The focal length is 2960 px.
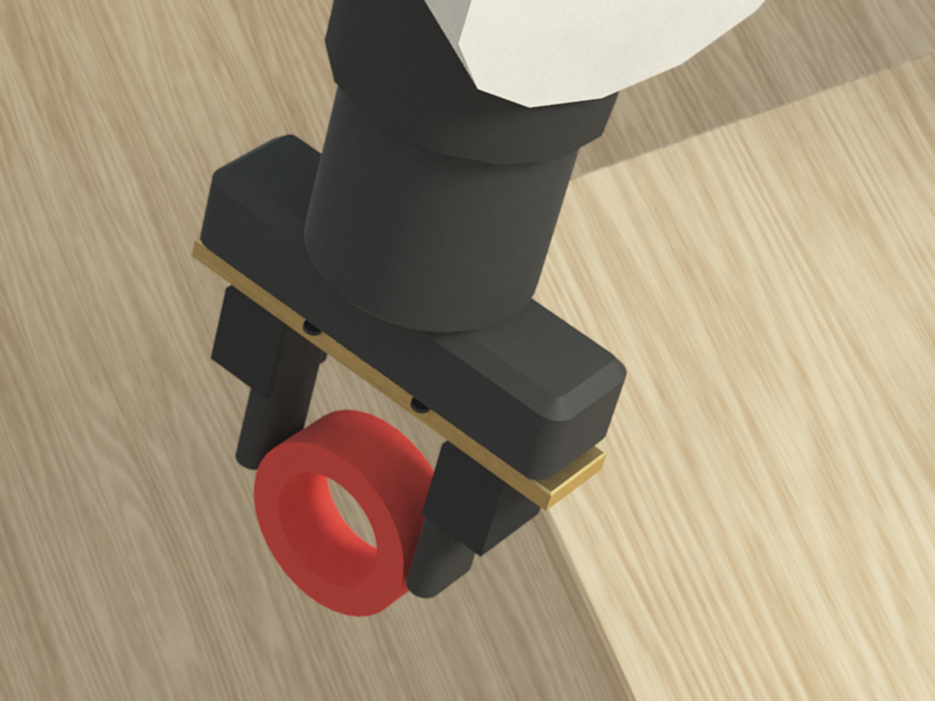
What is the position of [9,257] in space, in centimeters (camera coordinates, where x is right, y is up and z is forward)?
(-31.4, 6.4, 202.8)

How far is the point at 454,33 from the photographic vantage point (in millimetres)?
580

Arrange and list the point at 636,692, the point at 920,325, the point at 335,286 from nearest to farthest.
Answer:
the point at 335,286 → the point at 636,692 → the point at 920,325

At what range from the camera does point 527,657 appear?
1883 mm

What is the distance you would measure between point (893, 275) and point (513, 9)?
0.537 meters

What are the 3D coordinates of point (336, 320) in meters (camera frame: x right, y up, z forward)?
(-0.031, 0.007, 0.693)

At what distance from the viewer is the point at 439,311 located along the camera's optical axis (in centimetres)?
66.3

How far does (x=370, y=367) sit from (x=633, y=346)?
39.1 cm

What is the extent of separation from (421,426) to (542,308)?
4.195 ft

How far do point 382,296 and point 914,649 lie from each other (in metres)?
0.416

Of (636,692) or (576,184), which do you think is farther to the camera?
(576,184)

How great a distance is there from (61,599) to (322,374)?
0.759 feet

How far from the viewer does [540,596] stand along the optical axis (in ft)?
6.244

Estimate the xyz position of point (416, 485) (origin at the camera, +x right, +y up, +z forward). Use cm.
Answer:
(-1.3, -3.3, 72.7)

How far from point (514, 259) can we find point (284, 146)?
7.9 cm

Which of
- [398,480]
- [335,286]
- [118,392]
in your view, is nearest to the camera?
[335,286]

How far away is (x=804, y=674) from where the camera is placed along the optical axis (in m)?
1.019

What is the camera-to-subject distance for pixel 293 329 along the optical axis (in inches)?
27.96

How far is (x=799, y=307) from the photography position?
1.088m

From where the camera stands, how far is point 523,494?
0.684 meters

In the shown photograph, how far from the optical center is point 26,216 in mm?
2044

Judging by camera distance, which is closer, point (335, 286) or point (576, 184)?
point (335, 286)
